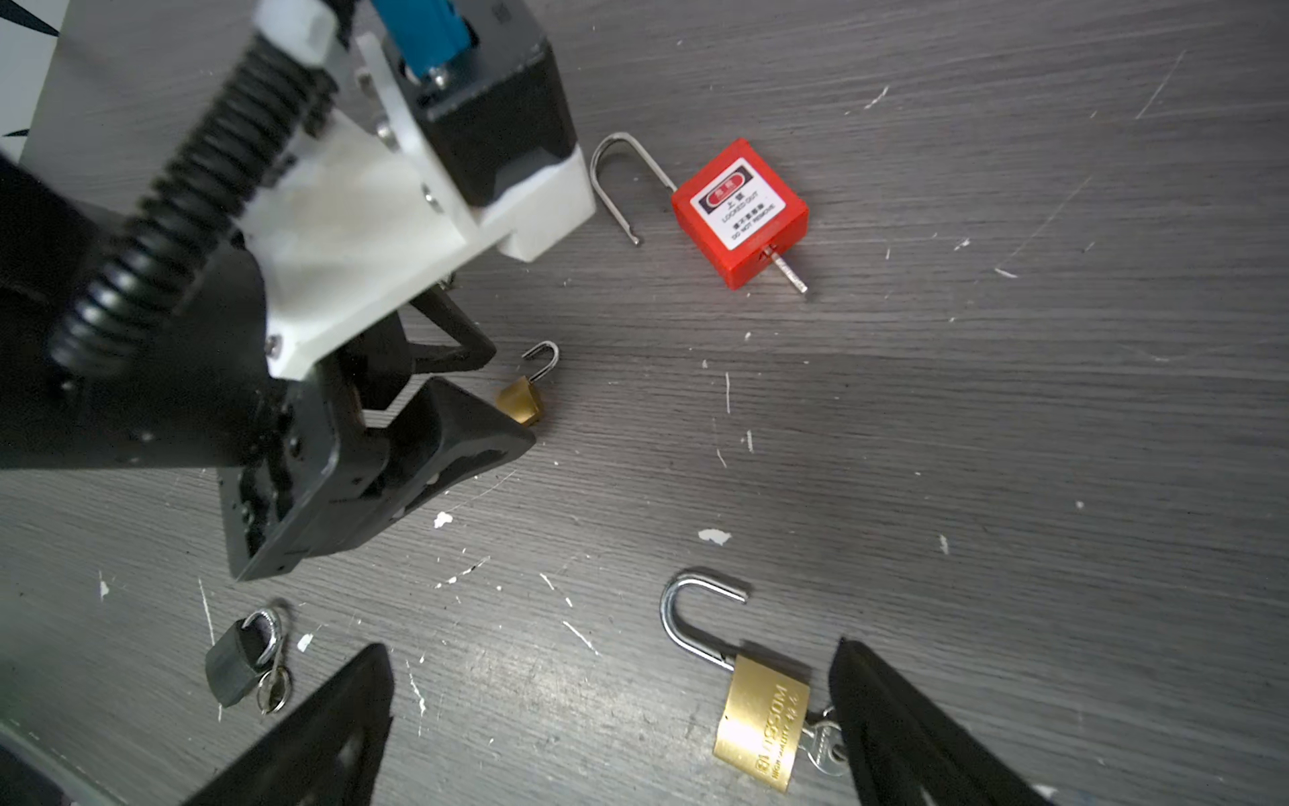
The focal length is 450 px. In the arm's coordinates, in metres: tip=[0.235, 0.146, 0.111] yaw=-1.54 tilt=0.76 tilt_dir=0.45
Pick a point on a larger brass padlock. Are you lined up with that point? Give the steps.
Larger brass padlock: pixel (760, 723)
Going straight down, the gripper lands at: (698, 591)
Offset right in the image ≈ 0.021 m
Offset up in the image ≈ -0.041 m
Image right, in the arm's axes = (cos(yaw), sin(yaw)) = (cos(-1.54), sin(-1.54)) = (0.031, -1.000)
Image up, in the arm's axes = (-sin(yaw), cos(yaw)) = (1.000, 0.031)
Move = offset right × image right + offset up × image up = 0.021 × (0.031, -1.000) + (-0.041) × (1.000, 0.031) = (-0.040, -0.022) m
Target = tip + move = (0.235, 0.146) + (-0.040, -0.022) = (0.195, 0.124) m
Length of the move = √((-0.040)² + (-0.022)²) = 0.046 m
Lined up (within 0.02 m)? 0.046 ≥ 0.02, so no
